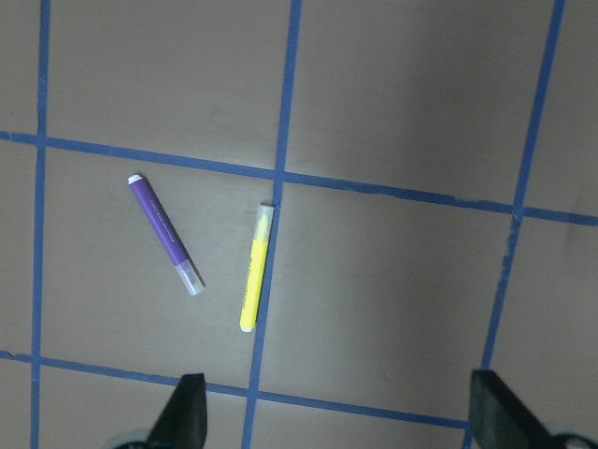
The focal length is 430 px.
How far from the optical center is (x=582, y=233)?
436mm

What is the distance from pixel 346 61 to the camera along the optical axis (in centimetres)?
41.4

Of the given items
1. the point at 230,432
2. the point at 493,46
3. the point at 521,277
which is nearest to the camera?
the point at 493,46

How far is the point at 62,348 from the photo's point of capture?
47.6 centimetres

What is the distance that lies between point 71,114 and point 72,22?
8.6cm

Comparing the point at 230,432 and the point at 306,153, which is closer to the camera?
the point at 306,153

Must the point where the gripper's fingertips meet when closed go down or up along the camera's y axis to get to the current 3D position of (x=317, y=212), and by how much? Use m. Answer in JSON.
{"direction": "up", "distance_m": 0.071}

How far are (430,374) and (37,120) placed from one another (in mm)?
484

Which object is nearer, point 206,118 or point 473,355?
point 206,118

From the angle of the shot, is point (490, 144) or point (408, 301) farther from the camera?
point (408, 301)

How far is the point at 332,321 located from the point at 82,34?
37.9cm

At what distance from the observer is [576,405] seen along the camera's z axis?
0.468 metres

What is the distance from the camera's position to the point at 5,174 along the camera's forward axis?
0.444 metres

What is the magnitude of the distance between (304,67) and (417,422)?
394 millimetres

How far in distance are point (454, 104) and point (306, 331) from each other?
0.901 ft

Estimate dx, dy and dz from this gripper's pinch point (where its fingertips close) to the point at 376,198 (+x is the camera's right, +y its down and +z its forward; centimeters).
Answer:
(6.3, -8.5, 27.6)

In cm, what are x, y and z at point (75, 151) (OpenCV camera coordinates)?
(-22.9, -7.6, 43.8)

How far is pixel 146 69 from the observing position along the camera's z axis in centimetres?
42.1

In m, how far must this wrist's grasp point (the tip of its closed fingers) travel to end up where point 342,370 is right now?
0.327

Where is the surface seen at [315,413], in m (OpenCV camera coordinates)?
(0.015, 0.208, 0.480)

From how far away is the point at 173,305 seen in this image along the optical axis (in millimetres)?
463

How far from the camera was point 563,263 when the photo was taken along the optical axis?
1.449 feet

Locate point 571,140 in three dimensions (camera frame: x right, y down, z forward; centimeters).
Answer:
(26.2, -8.3, 42.0)

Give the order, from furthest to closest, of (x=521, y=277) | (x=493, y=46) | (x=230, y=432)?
(x=230, y=432) → (x=521, y=277) → (x=493, y=46)

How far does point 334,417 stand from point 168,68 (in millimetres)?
405

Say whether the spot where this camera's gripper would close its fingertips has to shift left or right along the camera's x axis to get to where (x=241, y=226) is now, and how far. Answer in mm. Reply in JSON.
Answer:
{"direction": "left", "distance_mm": 74}

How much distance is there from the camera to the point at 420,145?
0.426 m
